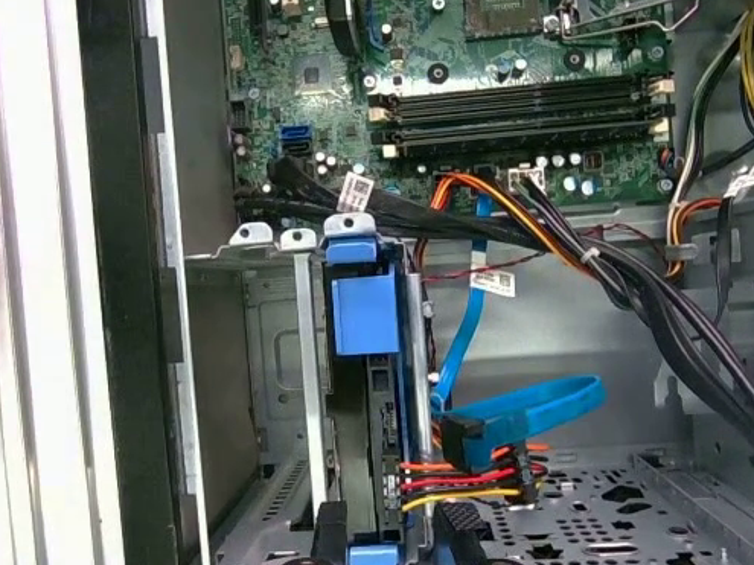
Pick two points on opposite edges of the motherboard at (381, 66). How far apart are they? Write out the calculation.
Physical span ≈ 24.5 cm
Edges: (227, 66), (667, 66)
Span in pixels = 667 − 227 = 440 px
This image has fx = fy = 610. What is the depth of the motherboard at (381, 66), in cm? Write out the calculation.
Distance = focal length × physical span / span in pixels = 610 × 24.5 / 440 = 34.0 cm
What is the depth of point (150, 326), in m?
0.20
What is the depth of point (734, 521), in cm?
26.4
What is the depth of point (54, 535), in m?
0.39
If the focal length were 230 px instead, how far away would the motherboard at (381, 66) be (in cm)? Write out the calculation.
Distance = focal length × physical span / span in pixels = 230 × 24.5 / 440 = 12.8 cm
